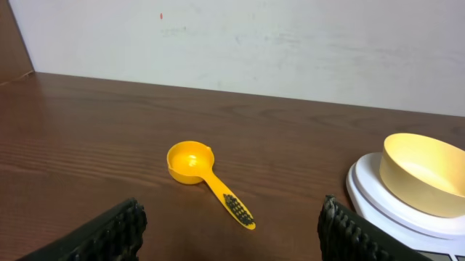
Should the jaws be shifted right to match up with the pale-yellow bowl at pixel (422, 167)?

Yes.

how far to the white plastic scale at pixel (431, 234) from the fingertips
(in m)

0.279

How far from the camera would you say the pale-yellow bowl at pixel (422, 167) is? (in m)

0.323

